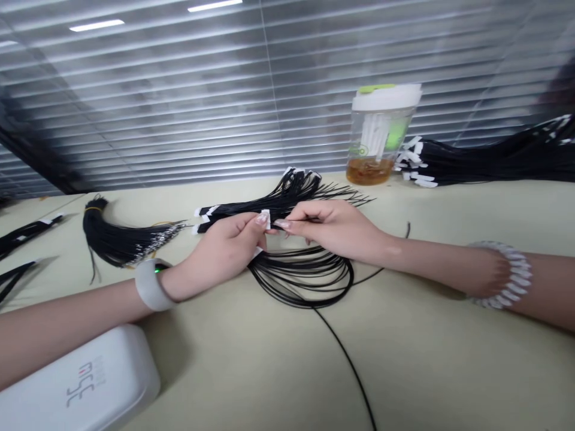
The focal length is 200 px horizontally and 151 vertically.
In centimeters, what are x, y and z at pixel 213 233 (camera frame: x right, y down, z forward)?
(-7.1, 2.3, 18.4)

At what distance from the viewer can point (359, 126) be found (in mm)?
308

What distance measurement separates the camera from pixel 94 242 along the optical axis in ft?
0.921

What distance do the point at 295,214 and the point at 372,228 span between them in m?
0.075

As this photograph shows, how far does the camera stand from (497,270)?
5.75 inches

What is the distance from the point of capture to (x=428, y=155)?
0.332 meters

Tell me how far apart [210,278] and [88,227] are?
0.296m

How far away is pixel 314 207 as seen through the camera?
19.9 cm

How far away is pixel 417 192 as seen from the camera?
32.7cm

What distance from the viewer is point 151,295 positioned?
154 mm

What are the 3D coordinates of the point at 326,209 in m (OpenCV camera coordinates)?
(0.037, -0.008, 0.195)

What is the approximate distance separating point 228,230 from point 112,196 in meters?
0.426

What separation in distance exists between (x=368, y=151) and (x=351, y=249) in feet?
0.785

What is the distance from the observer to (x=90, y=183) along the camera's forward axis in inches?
19.03

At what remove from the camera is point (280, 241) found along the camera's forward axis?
9.90 inches

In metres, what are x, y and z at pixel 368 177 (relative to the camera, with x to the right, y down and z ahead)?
(0.147, -0.094, 0.367)
